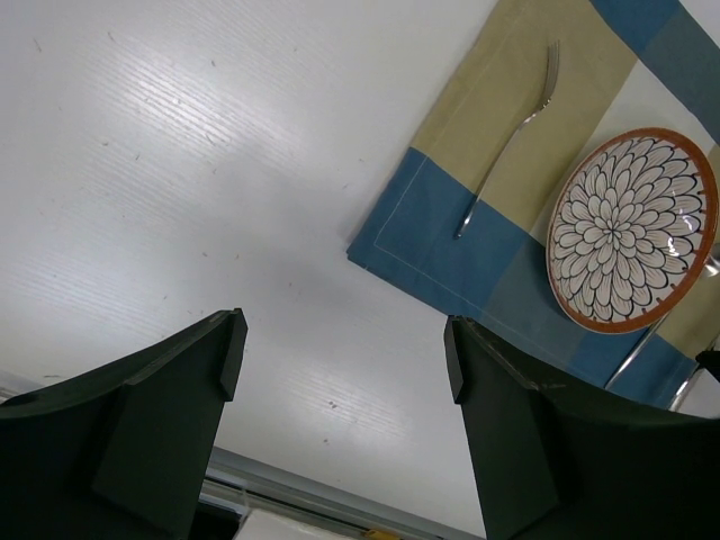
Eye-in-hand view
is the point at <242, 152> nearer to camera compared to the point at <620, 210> Yes
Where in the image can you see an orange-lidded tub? I'd need a view that shows the orange-lidded tub, and this one doesn't.
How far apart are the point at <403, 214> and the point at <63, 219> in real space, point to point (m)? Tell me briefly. I get 0.275 metres.
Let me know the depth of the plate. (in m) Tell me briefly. Approximately 0.465 metres.
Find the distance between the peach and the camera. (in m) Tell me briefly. I can't spot any peach.
